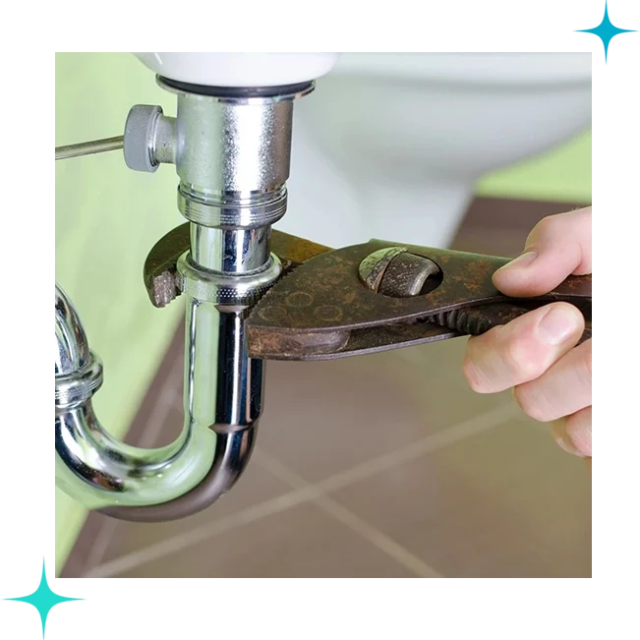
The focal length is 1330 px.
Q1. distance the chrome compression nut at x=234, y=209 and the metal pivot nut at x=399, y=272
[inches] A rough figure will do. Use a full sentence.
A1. Between the chrome compression nut at x=234, y=209 and the metal pivot nut at x=399, y=272, the distance is 3in.

